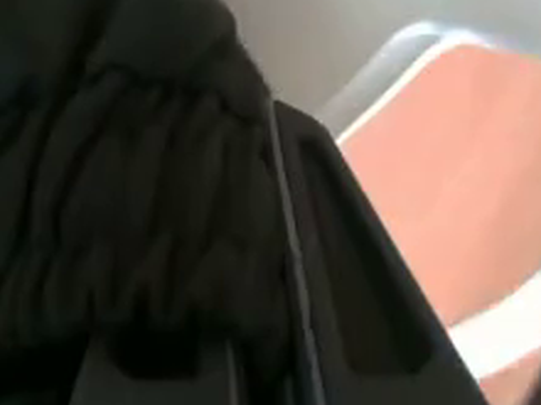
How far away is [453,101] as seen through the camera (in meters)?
0.689

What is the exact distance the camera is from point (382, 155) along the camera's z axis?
671 millimetres

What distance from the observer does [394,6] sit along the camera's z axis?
1.100ft

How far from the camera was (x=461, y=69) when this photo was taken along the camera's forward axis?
68.9cm

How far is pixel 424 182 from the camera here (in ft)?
2.287

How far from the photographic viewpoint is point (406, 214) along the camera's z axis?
2.271 feet

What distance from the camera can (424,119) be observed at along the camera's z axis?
68.1 centimetres

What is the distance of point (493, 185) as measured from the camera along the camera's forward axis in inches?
28.61

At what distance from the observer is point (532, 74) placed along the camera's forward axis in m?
0.716

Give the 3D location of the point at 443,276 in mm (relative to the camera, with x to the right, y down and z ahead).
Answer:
(147, 63, 719)
